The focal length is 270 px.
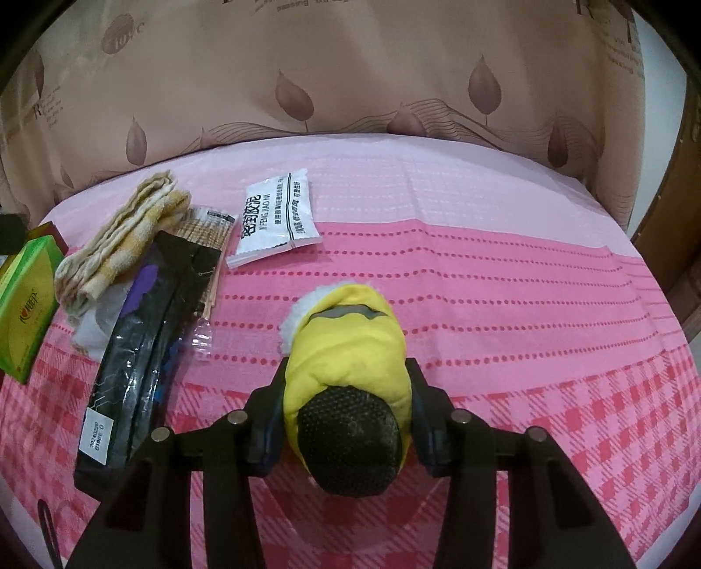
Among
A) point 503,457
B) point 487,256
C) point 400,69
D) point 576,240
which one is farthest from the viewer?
point 400,69

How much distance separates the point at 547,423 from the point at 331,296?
0.423 feet

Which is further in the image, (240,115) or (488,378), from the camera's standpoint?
(240,115)

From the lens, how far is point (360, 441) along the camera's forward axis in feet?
0.246

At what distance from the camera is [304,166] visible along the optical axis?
26.2 centimetres

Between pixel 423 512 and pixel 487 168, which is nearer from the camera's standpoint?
pixel 423 512

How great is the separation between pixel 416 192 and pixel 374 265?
10.4cm

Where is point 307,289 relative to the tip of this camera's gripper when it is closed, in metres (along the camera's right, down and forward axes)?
(-0.026, -0.040, 0.027)

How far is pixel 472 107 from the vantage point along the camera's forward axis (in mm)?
287

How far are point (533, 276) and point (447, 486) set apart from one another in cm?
15.4

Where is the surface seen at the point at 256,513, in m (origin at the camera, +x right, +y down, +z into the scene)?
(-0.039, 0.091, 0.080)

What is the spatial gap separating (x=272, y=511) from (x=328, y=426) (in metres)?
0.054

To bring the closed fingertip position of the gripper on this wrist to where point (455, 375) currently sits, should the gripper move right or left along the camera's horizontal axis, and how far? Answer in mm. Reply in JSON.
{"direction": "right", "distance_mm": 51}

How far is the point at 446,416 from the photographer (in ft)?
0.251

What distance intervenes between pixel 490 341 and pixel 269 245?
0.142 metres

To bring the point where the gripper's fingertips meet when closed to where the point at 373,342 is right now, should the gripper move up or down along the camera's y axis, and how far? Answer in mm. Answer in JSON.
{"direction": "up", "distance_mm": 19}

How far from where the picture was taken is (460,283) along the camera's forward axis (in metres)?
0.159

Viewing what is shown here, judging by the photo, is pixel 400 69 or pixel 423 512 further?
pixel 400 69

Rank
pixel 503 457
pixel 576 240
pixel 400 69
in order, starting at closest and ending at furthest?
pixel 503 457, pixel 576 240, pixel 400 69

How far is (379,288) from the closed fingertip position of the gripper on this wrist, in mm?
52

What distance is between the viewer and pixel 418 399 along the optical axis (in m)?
0.087

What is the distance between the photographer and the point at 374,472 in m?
0.074

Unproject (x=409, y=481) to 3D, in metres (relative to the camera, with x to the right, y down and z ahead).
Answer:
(0.025, 0.077, 0.090)

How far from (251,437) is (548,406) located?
0.462 ft

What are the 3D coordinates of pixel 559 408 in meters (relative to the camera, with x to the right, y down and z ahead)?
(0.114, 0.061, 0.104)

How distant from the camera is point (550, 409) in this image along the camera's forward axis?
10.4 centimetres

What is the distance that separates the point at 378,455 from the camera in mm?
74
